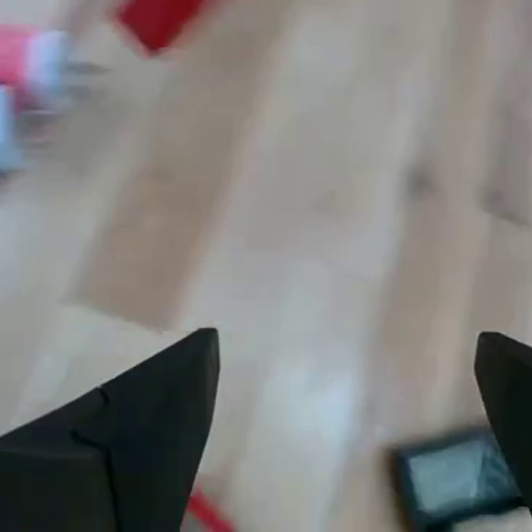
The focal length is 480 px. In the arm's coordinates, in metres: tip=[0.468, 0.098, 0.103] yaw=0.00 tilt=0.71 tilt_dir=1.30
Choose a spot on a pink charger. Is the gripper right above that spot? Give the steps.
Pink charger: at (6, 53)
Where the gripper would land: (271, 386)
Gap right in the picture: about -0.119 m
Gap up in the picture: about 0.127 m
Picture right, in the arm's axes = (cos(yaw), sin(yaw)) = (cos(0.00), sin(0.00)) = (1.000, 0.000)
Picture up, in the arm's axes = (-sin(yaw), cos(yaw)) = (0.000, 1.000)
Move = gap right * picture right + gap up * picture up = -0.119 * (1.000, 0.000) + 0.127 * (0.000, 1.000) = (-0.119, 0.127) m
Goal = tip + move = (0.468, 0.098) + (-0.119, 0.127) = (0.349, 0.225) m
Distance to move = sqrt((-0.119)^2 + 0.127^2) = 0.174 m
Lined up (within 0.02 m)? 0.174 >= 0.02, so no
